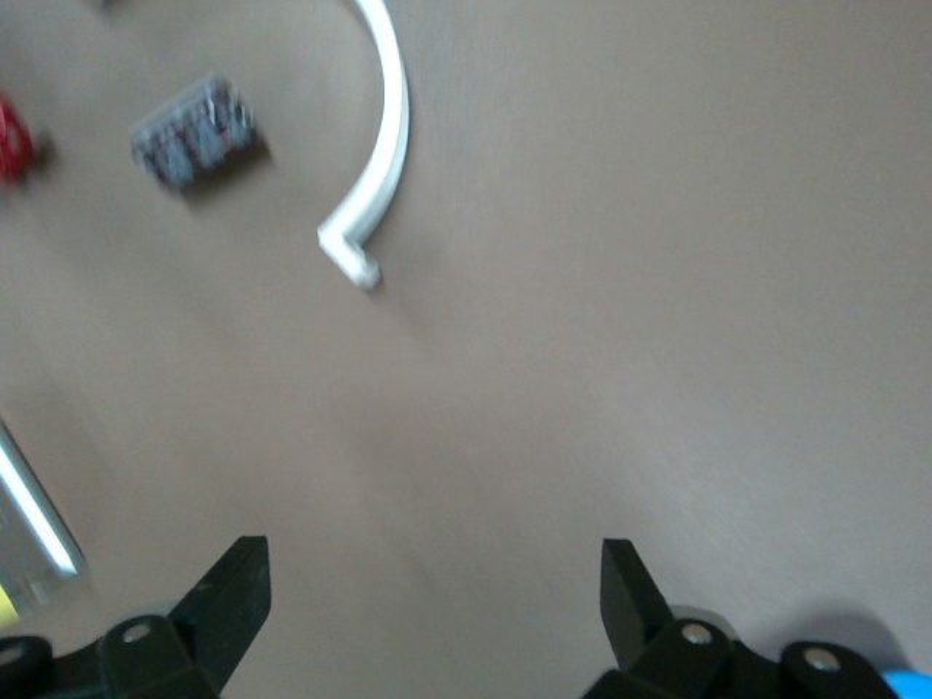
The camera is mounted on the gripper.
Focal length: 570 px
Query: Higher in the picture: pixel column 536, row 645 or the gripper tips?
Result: the gripper tips
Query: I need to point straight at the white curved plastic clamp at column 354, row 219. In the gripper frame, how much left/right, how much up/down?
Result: left by 39 millimeters; up by 113 millimeters
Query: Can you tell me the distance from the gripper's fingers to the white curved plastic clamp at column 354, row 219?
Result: 148 millimeters
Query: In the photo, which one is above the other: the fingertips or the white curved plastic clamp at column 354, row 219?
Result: the white curved plastic clamp at column 354, row 219
